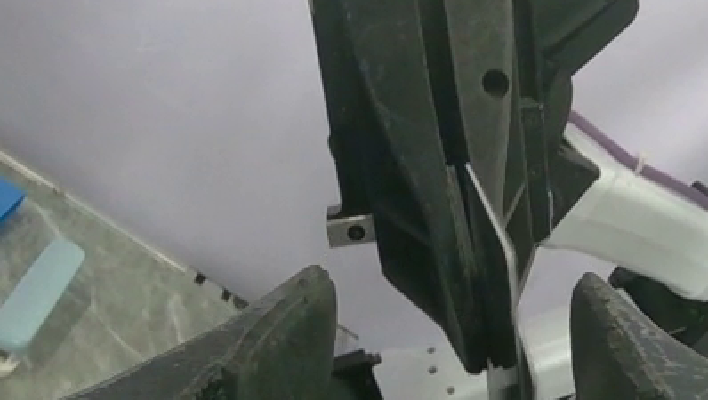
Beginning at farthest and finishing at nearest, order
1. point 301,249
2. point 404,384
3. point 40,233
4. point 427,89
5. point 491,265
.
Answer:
point 301,249 > point 40,233 > point 404,384 > point 427,89 > point 491,265

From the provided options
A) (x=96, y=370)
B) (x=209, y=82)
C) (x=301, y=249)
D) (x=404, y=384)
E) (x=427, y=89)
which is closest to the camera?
(x=427, y=89)

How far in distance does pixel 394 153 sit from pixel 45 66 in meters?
0.611

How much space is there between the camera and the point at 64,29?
2.397 feet

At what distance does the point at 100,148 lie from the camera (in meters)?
0.774

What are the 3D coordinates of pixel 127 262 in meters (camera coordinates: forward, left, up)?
(0.711, 0.193, -0.054)

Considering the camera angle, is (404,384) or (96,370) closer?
(404,384)

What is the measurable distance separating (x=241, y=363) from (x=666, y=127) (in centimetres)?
73.3

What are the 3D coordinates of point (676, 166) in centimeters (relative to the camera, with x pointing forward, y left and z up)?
(76.5, -33.9, 3.6)

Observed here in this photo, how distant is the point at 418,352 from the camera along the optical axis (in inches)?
20.58

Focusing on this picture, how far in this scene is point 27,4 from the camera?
726 millimetres

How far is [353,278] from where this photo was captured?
2.631 ft

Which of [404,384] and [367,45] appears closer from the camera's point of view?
[367,45]

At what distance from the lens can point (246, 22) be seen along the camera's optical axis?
706 mm

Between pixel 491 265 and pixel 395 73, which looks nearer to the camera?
pixel 491 265

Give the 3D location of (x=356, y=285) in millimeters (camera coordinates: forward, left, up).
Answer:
(806, -6, -88)

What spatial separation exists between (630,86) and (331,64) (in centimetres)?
56.4

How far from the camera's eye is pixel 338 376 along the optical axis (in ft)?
1.662

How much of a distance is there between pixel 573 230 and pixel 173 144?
0.457m

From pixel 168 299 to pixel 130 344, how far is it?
0.242 ft

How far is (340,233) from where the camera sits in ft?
0.895

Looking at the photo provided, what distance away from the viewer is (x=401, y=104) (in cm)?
22.2

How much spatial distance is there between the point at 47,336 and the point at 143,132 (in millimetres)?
236
